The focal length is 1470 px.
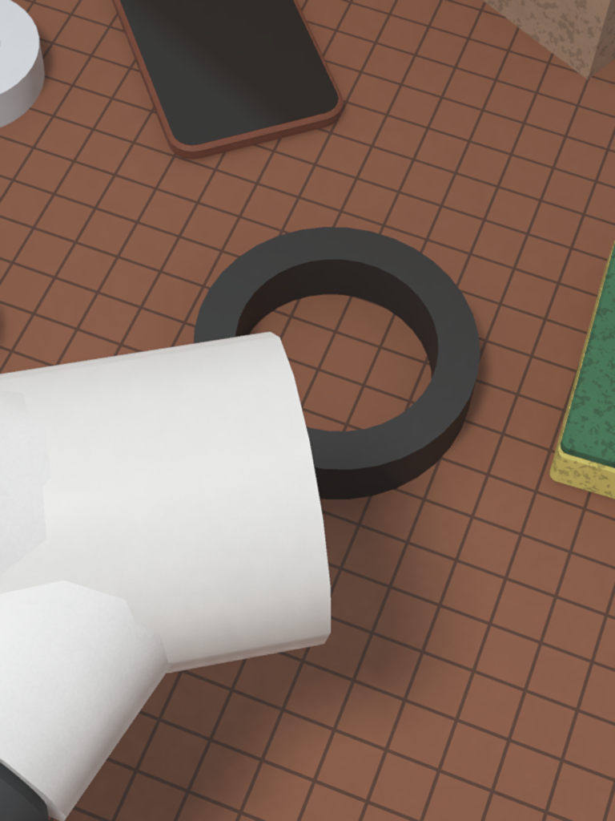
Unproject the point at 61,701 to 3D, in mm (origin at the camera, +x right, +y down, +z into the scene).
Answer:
(-56, 65, 332)

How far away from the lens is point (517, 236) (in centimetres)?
60.6

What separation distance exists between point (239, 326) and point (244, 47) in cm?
15.1

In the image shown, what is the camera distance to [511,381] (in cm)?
57.2

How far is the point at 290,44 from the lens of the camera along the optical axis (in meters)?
0.644

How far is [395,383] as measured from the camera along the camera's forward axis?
569 millimetres

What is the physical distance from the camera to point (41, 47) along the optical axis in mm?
649

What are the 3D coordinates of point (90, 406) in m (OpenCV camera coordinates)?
(-0.051, -0.001, 0.349)

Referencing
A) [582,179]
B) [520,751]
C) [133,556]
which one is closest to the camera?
[133,556]

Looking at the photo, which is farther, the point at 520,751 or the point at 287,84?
the point at 287,84

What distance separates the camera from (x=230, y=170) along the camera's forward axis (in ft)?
2.030

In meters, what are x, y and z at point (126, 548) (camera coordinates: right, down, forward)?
(-0.042, 0.032, 0.338)

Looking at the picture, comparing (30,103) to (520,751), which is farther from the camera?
(30,103)

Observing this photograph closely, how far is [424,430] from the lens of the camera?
53.2 cm

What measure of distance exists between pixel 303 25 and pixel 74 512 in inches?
14.62

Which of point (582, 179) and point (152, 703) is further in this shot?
point (582, 179)

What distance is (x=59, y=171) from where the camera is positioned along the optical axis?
0.615 meters

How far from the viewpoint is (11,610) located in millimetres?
334

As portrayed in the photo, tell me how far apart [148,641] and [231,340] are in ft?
0.266

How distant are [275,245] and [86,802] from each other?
219 millimetres

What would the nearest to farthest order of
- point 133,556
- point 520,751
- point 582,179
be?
1. point 133,556
2. point 520,751
3. point 582,179

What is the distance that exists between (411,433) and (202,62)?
20.8cm

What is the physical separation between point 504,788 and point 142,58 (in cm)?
34.3
